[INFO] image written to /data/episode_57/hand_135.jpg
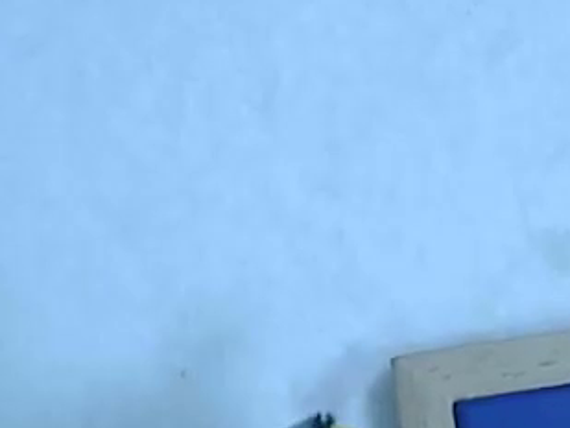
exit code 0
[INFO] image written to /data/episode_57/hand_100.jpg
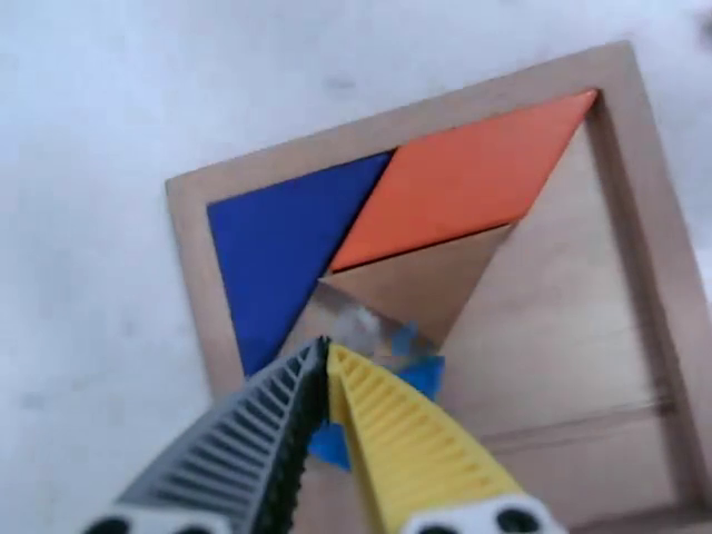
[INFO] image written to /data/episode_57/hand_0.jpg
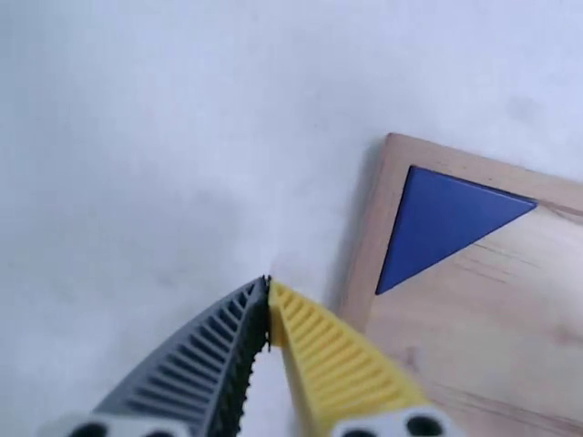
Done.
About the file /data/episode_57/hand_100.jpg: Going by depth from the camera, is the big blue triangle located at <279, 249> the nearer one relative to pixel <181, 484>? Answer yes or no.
no

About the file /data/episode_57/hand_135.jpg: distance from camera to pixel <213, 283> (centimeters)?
16.5

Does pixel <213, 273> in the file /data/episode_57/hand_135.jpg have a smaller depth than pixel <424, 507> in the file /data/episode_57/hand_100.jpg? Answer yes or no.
no

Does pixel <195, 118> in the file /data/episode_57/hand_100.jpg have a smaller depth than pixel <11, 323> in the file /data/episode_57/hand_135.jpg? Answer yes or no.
yes

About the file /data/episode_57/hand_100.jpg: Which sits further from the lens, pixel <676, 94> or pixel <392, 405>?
pixel <676, 94>

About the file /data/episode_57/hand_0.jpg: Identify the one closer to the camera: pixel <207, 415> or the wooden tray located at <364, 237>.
pixel <207, 415>

